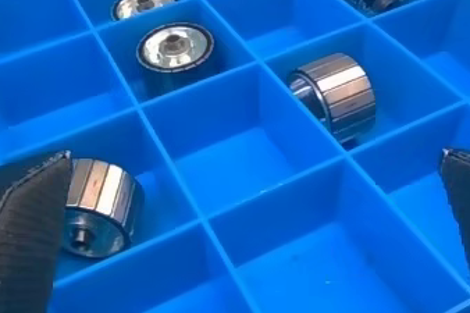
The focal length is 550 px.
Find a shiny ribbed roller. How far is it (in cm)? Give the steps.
Position in the image: (334, 89)
Edges: (309, 62), (372, 127)
Span in the image = sqrt((372 - 309)^2 + (127 - 62)^2) = 91 px
Actual span ≈ 3.5 cm
Distance from the camera = focal length * actual span / span in the image = 550 * 3.5 / 91 = 21.2 cm
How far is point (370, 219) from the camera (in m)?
0.173
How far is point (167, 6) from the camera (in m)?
0.245
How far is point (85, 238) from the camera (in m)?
0.181
